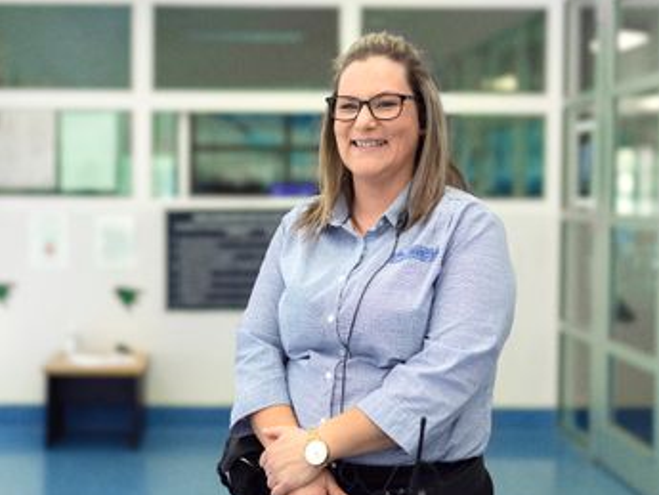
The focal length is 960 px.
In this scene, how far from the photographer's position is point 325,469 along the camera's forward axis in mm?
1451

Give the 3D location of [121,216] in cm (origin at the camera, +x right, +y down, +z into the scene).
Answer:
(-116, -17, 529)

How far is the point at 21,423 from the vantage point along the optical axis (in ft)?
17.3

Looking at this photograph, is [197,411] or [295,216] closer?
[295,216]

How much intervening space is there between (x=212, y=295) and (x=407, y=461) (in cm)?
395

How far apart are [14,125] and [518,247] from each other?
2886 mm

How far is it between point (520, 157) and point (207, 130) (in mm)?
1762

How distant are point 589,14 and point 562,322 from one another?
5.43 ft

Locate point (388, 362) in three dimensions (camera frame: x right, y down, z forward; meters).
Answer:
(0.09, 0.17, 1.48)

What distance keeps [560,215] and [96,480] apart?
2.87 m

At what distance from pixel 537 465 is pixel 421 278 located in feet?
11.6

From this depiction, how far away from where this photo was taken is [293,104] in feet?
17.5

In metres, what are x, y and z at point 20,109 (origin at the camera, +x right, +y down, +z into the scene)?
(-1.72, -0.77, 5.23)

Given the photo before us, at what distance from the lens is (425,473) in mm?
1475

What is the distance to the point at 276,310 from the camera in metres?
1.63

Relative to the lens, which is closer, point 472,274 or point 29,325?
point 472,274

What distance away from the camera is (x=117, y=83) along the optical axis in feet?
17.4

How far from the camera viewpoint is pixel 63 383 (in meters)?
5.06

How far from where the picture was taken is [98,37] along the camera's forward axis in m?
5.27

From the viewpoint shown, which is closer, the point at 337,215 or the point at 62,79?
the point at 337,215

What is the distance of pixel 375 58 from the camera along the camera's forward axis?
59.7 inches
